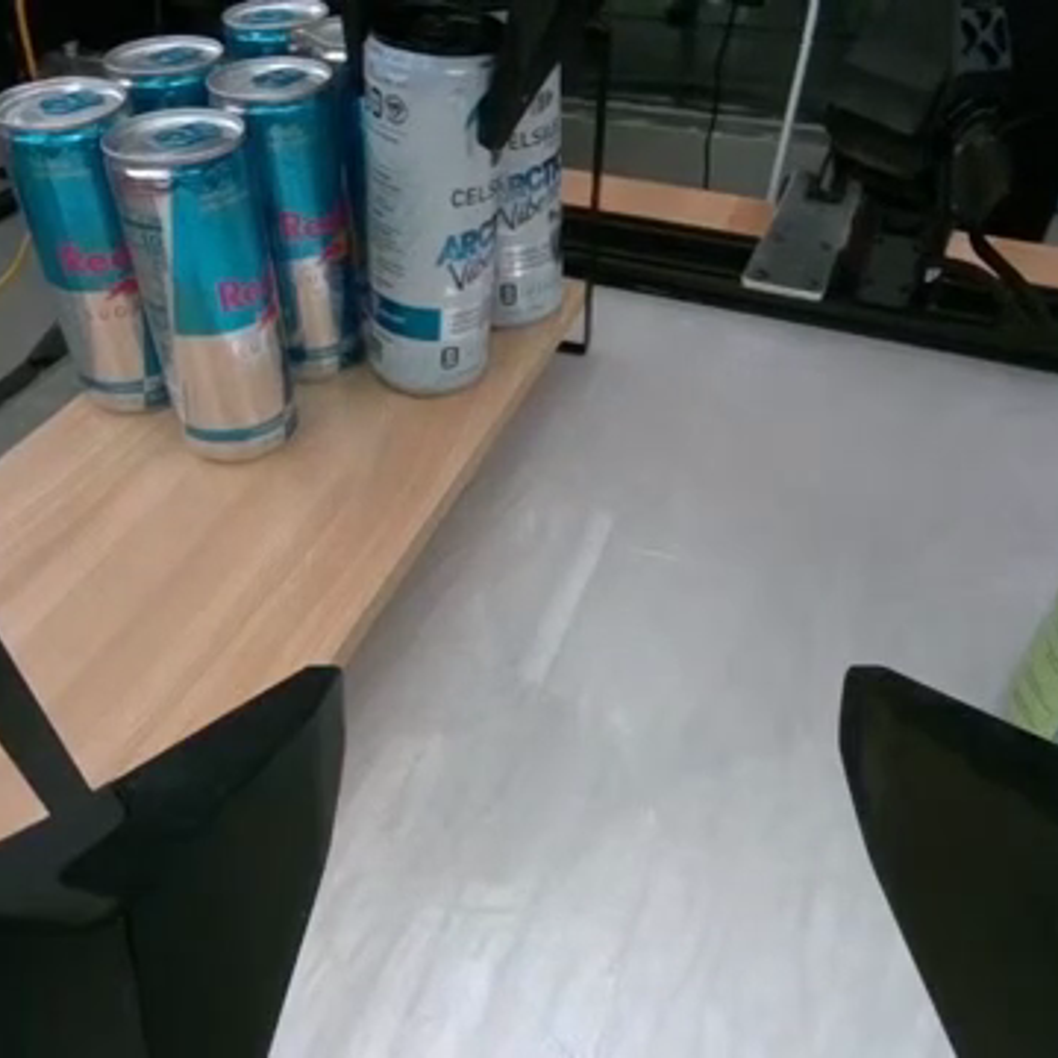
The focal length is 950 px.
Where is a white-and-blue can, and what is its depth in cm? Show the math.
Pixel: (174, 148)
Edge pixels: (167, 110), (242, 457)
Apparent size = sqrt((242 - 167)^2 + (457 - 110)^2) = 355 px
Real size: about 13.6 cm
Distance from the camera = focal length * real size / apparent size = 950 * 13.6 / 355 = 36.4 cm
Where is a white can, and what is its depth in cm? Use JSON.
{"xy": [409, 113], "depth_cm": 35.7}
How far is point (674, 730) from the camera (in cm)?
36.5
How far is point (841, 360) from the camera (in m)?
0.554
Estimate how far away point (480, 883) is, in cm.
32.0
